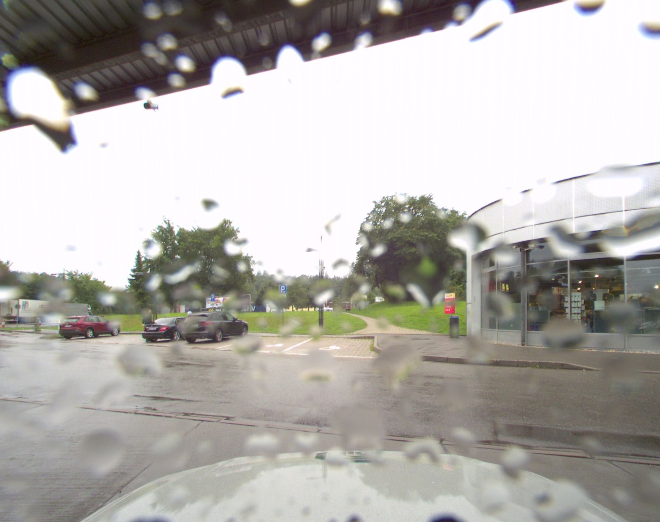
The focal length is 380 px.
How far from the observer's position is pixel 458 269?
41688mm

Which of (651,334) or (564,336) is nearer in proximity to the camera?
(651,334)

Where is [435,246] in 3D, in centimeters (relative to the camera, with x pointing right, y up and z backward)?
(1424, 187, -5184)

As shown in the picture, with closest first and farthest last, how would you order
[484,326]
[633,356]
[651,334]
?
[633,356] < [651,334] < [484,326]

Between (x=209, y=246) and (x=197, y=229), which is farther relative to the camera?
(x=197, y=229)

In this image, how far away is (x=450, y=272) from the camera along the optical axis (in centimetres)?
3953

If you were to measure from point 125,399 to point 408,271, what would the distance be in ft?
141

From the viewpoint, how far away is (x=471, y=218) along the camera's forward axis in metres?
17.2

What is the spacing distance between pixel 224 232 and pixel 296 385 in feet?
164

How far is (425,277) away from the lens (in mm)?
42184

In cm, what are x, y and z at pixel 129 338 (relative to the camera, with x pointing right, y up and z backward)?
(-1424, -547, -2739)

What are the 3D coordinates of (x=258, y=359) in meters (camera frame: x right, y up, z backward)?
(-2.37, -3.21, -12.51)

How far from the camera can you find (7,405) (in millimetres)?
6335

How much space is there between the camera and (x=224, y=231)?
181 feet

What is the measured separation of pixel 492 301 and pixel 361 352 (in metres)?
6.89

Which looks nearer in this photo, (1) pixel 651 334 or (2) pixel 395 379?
(2) pixel 395 379

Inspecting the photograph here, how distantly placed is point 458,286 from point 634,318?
2746cm

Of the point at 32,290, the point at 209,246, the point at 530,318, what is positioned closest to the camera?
the point at 530,318

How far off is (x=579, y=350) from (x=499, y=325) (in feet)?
11.8

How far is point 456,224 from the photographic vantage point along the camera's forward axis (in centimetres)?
4379

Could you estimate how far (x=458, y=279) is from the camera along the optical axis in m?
41.0

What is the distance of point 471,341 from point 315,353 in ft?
20.6

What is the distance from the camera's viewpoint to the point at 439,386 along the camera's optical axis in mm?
7226
